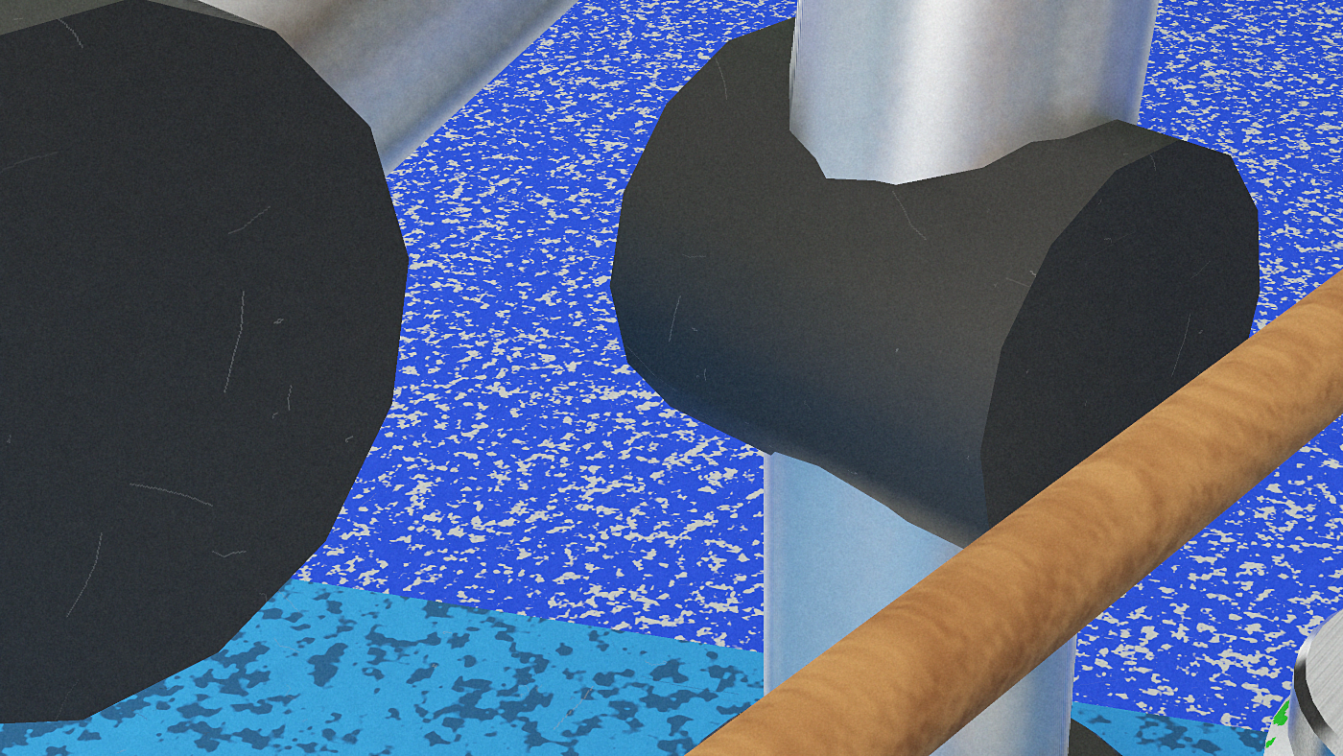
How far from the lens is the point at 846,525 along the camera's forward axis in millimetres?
492

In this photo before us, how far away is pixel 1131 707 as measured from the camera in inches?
72.43

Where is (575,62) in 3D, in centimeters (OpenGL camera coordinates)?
(-12.9, 42.2, -310.1)

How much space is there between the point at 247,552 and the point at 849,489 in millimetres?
201

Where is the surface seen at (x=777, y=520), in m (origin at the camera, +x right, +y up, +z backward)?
(0.023, -0.031, -0.511)

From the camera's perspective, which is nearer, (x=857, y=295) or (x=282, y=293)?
(x=282, y=293)

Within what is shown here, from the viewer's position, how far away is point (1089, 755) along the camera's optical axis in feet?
1.920

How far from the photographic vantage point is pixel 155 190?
280 millimetres

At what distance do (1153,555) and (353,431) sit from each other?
0.488 feet

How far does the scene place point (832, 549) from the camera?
1.631 feet

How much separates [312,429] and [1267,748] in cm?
22.4

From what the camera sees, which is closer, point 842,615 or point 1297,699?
point 1297,699

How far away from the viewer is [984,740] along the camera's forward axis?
1.688ft

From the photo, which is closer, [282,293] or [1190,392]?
[1190,392]

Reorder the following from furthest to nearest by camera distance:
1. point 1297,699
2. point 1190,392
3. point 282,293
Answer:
point 1297,699, point 282,293, point 1190,392

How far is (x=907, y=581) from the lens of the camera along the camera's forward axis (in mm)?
492

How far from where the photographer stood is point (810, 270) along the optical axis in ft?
1.510

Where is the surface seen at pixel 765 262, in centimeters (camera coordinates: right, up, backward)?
(1.9, 2.3, -46.8)

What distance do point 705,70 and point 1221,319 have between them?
0.121 metres

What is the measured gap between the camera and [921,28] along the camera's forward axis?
1.452 ft

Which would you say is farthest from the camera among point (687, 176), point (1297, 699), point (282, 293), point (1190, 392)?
point (687, 176)

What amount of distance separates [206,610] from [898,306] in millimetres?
179
